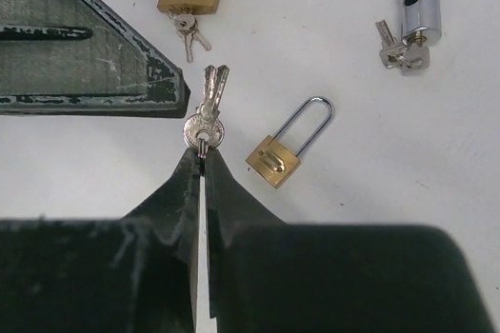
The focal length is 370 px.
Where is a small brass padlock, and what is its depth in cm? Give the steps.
Location: (274, 163)
Edges: (261, 174), (328, 99)
Apparent span = √((328 − 261)² + (174 − 99)²) = 101 px
Actual span ≈ 7.4 cm
Depth = focal length × actual span / apparent span = 370 × 7.4 / 101 = 27.1 cm
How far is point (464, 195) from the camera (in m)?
0.222
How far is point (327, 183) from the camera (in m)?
0.252
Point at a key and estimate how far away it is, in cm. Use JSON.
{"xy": [204, 126], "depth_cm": 14.5}
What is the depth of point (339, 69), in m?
0.277
